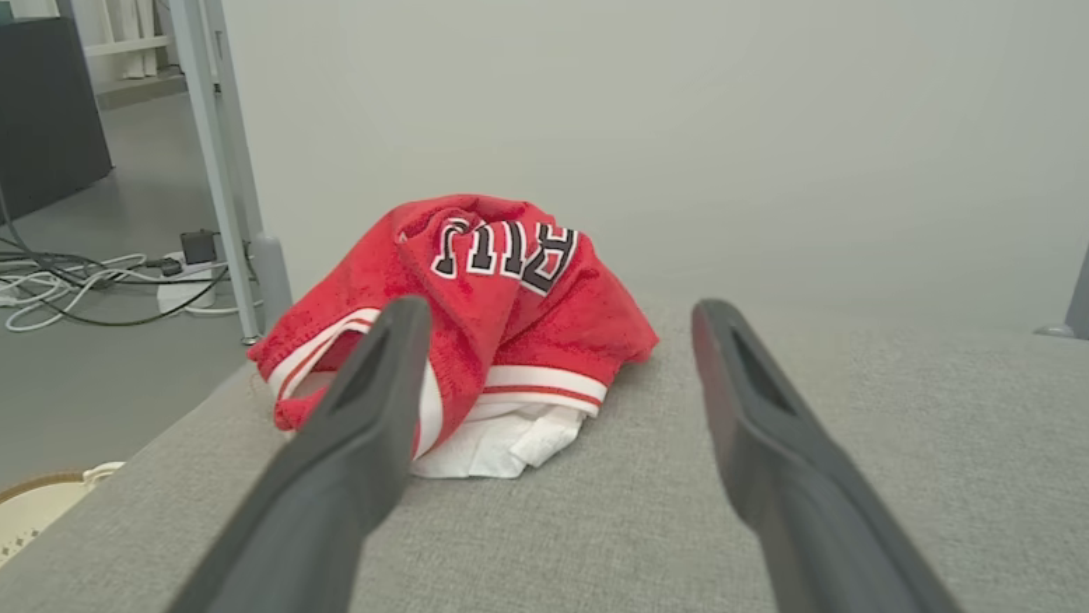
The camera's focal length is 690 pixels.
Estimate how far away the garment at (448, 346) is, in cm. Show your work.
True size ~ 14.1 cm
Edge pixels: (352, 250), (554, 452)
Size in pixels = sqrt((554 - 352)**2 + (452 - 250)**2) = 286 px
Distance from the camera = focal length * true size / size in pixels = 690 * 14.1 / 286 = 34.0 cm
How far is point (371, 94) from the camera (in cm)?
80.7
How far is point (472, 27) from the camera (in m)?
0.738
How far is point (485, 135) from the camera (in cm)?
78.5
